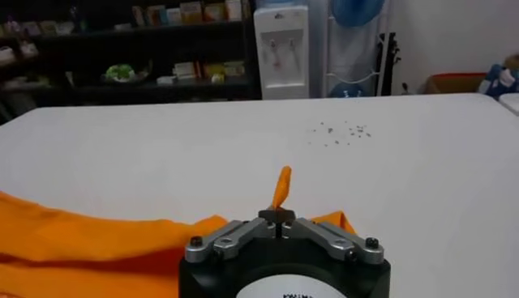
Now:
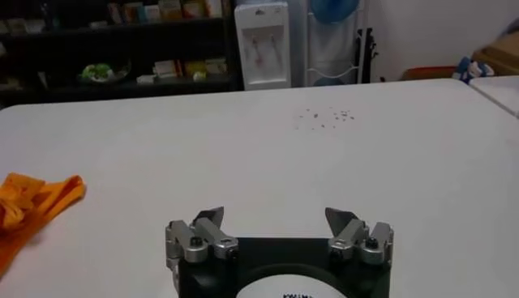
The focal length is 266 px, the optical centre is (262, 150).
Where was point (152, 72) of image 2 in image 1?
[171, 73]
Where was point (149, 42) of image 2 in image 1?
[170, 44]
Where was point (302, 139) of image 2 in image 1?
[316, 155]
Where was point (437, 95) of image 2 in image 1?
[462, 112]
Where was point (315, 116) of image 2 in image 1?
[331, 130]
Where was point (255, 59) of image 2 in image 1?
[274, 63]
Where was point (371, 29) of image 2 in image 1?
[394, 34]
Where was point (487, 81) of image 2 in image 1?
[516, 98]
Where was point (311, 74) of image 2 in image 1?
[330, 79]
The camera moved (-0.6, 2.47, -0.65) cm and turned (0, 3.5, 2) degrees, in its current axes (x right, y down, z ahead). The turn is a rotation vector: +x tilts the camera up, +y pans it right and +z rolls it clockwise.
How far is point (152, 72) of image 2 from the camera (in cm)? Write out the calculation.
Match in image 1: (171, 73)
Lens distortion: small
Corrected for the turn = (171, 73) rotated by (0, -3.5, -2) degrees = (150, 75)
Disparity in y = 75 - 72 = 3 px, too small to triangulate
Estimated depth ≈ 203.0 cm
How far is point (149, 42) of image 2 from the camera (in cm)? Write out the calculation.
Match in image 1: (170, 44)
Lens distortion: small
Corrected for the turn = (170, 44) rotated by (0, -3.5, -2) degrees = (148, 45)
Disparity in y = 45 - 42 = 3 px, too small to triangulate
Estimated depth ≈ 191.6 cm
